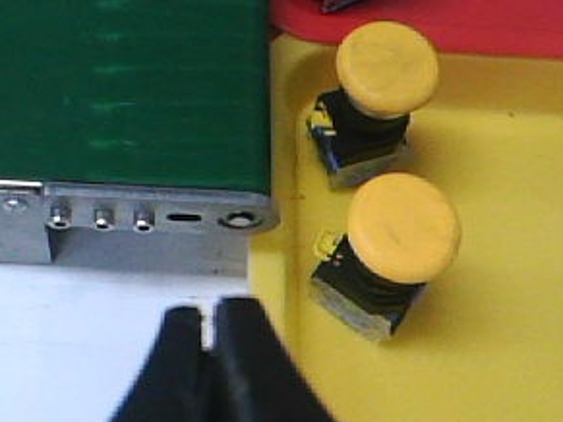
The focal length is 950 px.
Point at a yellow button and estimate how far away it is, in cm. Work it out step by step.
Pixel: (403, 231)
Endpoints: (350, 202), (455, 255)
Span in the image = √((455 - 350)² + (255 - 202)²) = 118 px
True span ≈ 3.7 cm
Depth = focal length × true span / span in the image = 950 × 3.7 / 118 = 29.8 cm
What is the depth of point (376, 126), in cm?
35.8
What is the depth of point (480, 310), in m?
0.38
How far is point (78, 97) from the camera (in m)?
0.33
